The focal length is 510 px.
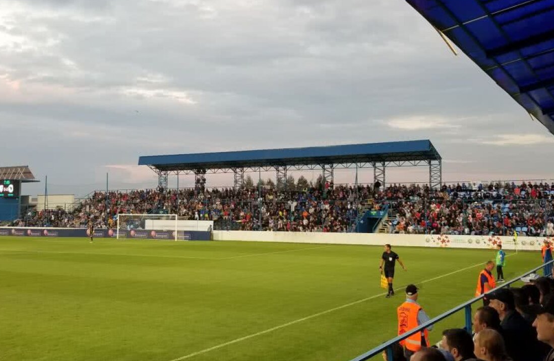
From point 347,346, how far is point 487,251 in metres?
30.2

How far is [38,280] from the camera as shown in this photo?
2063 cm

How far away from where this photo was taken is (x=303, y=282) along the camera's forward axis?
20048mm

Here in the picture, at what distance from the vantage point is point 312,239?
47929mm

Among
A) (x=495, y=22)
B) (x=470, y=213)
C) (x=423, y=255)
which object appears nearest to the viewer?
(x=495, y=22)

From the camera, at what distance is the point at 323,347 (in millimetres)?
10120

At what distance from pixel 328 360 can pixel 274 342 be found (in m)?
1.69

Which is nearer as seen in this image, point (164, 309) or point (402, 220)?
point (164, 309)

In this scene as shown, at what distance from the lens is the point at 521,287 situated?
728 centimetres

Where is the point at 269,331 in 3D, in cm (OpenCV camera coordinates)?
(-16, 346, 1154)

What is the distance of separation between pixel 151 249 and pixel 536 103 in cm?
3189

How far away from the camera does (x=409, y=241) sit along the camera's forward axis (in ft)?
143

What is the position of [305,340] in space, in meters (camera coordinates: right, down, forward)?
(0.61, 3.39, 10.66)

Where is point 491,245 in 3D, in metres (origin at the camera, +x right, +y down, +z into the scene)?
(16.76, 5.12, 39.29)

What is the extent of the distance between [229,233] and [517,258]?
96.5 ft

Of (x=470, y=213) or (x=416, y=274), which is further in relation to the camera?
(x=470, y=213)

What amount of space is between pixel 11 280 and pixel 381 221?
36107mm

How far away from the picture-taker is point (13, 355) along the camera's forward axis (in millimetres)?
9667

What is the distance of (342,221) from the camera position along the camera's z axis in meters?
50.9

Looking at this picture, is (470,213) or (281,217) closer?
(470,213)

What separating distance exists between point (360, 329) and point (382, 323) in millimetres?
853

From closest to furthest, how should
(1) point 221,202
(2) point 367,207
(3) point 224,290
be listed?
1. (3) point 224,290
2. (2) point 367,207
3. (1) point 221,202

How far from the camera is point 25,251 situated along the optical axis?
3600 centimetres
